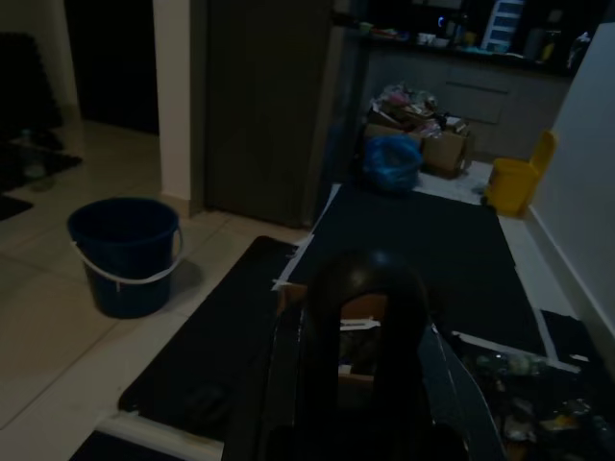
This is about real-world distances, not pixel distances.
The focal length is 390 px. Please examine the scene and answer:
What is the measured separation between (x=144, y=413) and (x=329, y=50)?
48.50 inches

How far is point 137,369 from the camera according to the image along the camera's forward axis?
0.99 m

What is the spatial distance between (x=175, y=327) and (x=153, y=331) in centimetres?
6.0

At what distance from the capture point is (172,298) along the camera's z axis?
122.7 centimetres

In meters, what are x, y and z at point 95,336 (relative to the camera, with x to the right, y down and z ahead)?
(-0.589, 0.297, 1.060)

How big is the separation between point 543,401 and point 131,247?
47.85 inches

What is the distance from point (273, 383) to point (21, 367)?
1177mm

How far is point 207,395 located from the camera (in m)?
0.92

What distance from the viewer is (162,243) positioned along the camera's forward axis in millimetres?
1068

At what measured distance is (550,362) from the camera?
1254 millimetres

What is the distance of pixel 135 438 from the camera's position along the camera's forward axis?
838 millimetres

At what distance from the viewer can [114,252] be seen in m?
0.99

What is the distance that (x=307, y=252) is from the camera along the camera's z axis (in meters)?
1.59

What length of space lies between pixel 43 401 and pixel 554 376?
4.639 feet

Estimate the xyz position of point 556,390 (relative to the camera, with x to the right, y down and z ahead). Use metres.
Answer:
(0.734, 0.485, 1.156)

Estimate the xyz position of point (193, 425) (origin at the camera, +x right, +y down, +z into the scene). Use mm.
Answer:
(-265, 446, 874)

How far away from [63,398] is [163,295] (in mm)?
358

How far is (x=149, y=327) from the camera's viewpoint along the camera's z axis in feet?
3.65
